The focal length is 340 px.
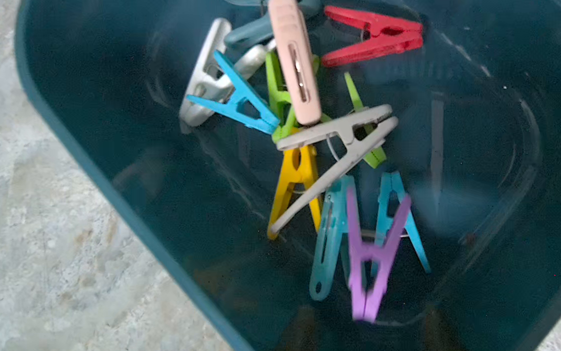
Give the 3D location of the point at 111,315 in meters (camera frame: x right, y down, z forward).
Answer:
(-0.091, 0.071, 0.228)

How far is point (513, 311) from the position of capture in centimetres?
10.9

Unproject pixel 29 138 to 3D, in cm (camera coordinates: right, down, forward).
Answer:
(-15.2, -2.4, 25.2)

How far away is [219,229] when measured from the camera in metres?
0.17

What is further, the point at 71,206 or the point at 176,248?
the point at 71,206

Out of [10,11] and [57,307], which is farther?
[10,11]

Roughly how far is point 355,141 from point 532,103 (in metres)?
0.09

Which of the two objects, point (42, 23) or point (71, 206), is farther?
point (71, 206)

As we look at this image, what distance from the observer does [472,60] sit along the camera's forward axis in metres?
0.15

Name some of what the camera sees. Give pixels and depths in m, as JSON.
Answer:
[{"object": "dozen clothespins", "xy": [291, 60], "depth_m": 0.165}, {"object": "purple clothespin", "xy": [370, 253], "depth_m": 0.158}, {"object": "storage box", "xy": [91, 8], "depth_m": 0.199}]

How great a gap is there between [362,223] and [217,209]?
0.07 metres

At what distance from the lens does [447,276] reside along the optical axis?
16.1 centimetres

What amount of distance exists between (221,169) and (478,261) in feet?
0.47

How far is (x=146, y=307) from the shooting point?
221 millimetres

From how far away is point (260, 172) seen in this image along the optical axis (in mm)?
197

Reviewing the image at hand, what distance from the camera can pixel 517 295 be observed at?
0.11 m

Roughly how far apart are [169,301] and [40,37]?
0.457ft

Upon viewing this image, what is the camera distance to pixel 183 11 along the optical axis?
21.3 centimetres
